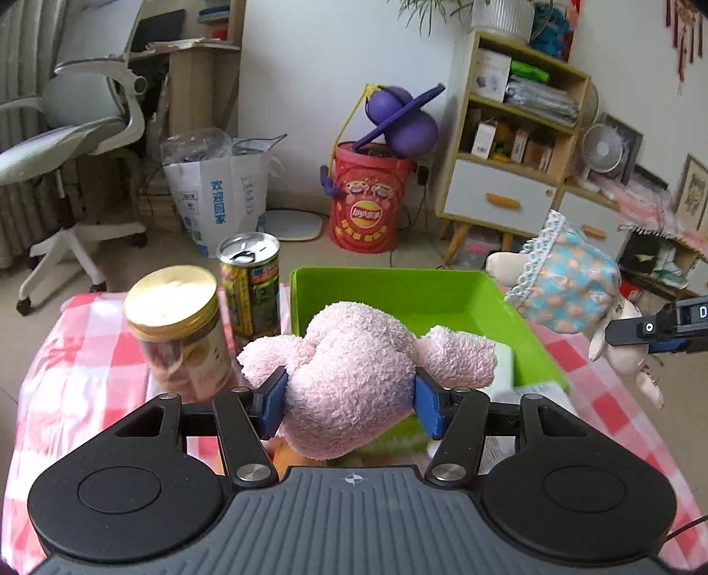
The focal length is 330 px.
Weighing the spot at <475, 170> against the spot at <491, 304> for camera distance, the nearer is the spot at <491, 304>.
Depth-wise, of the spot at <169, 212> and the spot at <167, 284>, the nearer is the spot at <167, 284>.
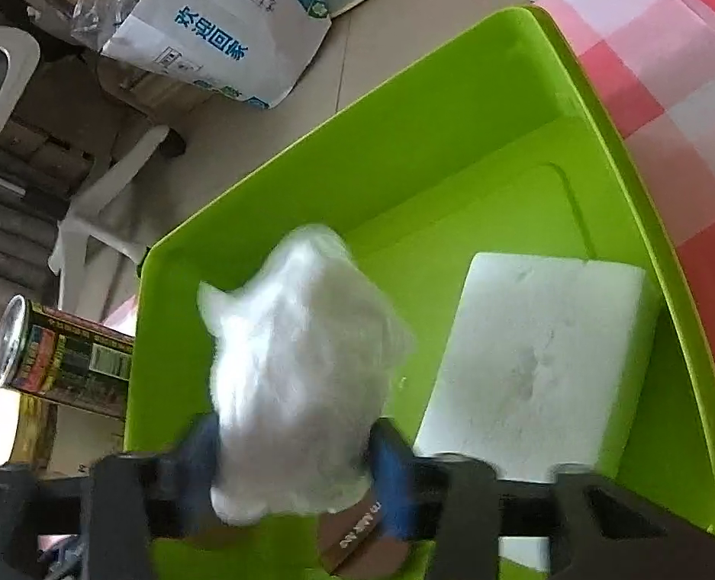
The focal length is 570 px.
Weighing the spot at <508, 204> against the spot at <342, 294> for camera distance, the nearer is the spot at <342, 294>.
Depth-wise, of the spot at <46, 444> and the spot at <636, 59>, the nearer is the spot at <636, 59>.
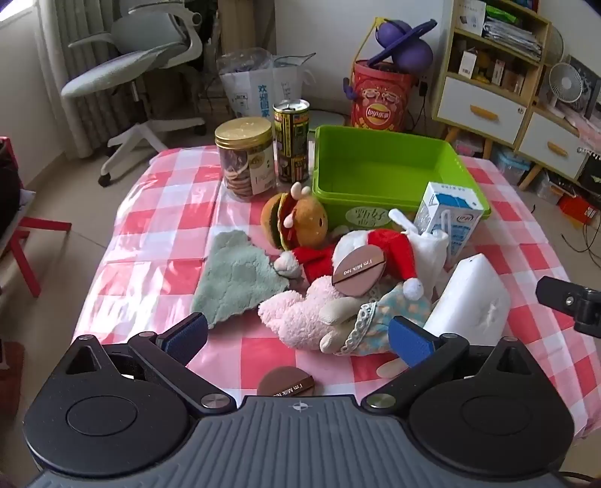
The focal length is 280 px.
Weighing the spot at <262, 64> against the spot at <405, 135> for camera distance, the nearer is the spot at <405, 135>.
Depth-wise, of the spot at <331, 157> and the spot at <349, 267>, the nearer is the spot at <349, 267>.
